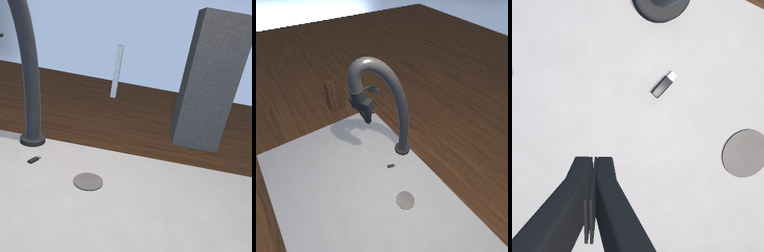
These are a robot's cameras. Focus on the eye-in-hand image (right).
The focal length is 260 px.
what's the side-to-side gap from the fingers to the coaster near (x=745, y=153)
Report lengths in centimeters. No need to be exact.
Something like 25 centimeters to the right.
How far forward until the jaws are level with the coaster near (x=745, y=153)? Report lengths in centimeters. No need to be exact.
It's 30 centimeters.
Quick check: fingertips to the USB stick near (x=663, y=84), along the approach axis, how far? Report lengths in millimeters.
Approx. 300 millimeters.
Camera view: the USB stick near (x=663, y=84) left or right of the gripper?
Right, no doubt.
